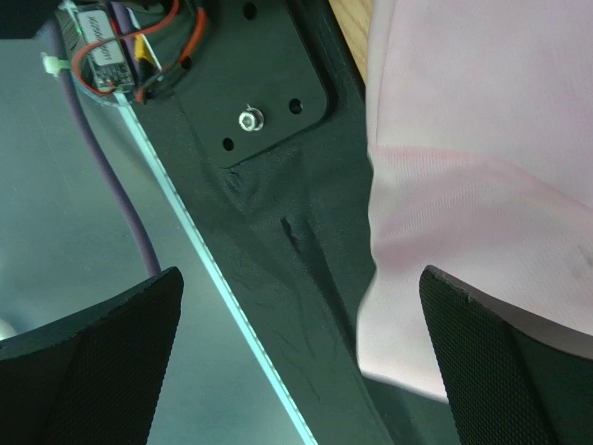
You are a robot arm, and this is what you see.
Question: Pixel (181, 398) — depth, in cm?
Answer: From the lens, pixel (181, 398) is about 31.0 cm away.

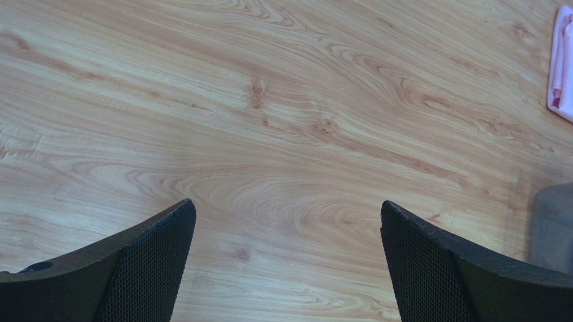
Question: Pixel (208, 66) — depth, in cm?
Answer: From the lens, pixel (208, 66) is about 33.6 cm away.

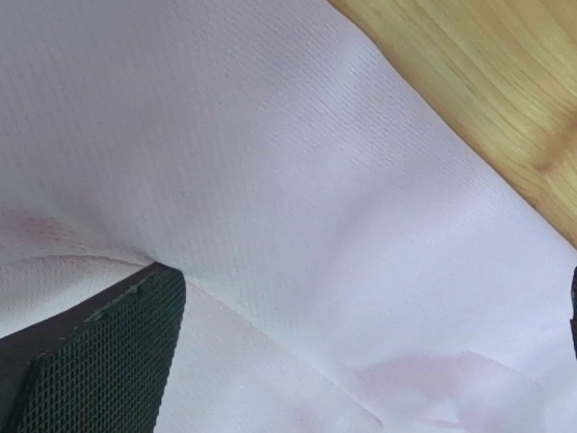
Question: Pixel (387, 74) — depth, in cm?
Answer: From the lens, pixel (387, 74) is about 16.2 cm away.

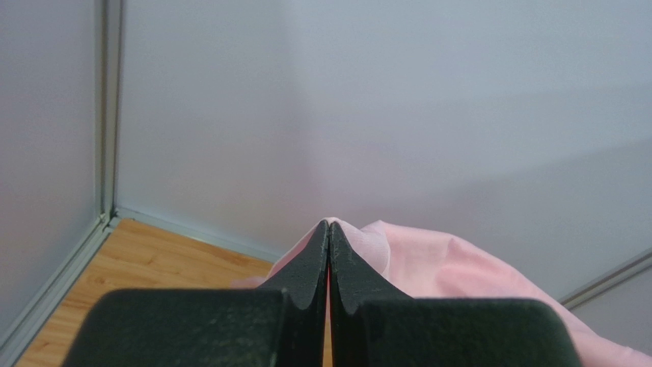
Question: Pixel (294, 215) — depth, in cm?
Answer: From the lens, pixel (294, 215) is about 70.6 cm away.

